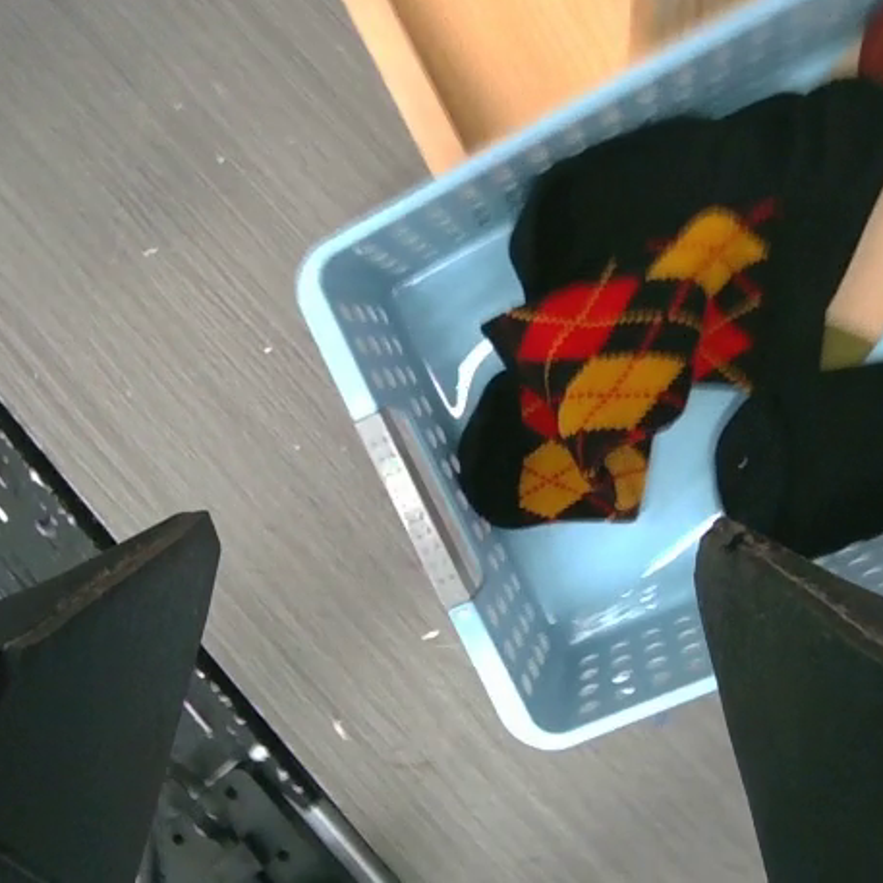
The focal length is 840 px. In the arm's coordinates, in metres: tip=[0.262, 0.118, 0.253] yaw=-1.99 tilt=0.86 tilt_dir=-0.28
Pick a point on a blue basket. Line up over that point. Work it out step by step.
Blue basket: pixel (569, 598)
Going straight down, the gripper lands at: (533, 455)
Gap right in the picture ≈ 0.016 m
Gap up in the picture ≈ -0.066 m
Picture right, in the arm's axes = (cos(yaw), sin(yaw)) = (cos(-1.99), sin(-1.99)) = (-0.407, -0.913)
Picture up, in the arm's axes = (-sin(yaw), cos(yaw)) = (0.913, -0.407)
Move = gap right × picture right + gap up × picture up = 0.016 × (-0.407, -0.913) + (-0.066) × (0.913, -0.407) = (-0.067, 0.012) m
New position = tip + move = (0.262, 0.118) + (-0.067, 0.012) = (0.195, 0.130) m
Length of the move = √((-0.067)² + 0.012²) = 0.068 m
Already lined up (within 0.02 m)? 0.068 ≥ 0.02, so no
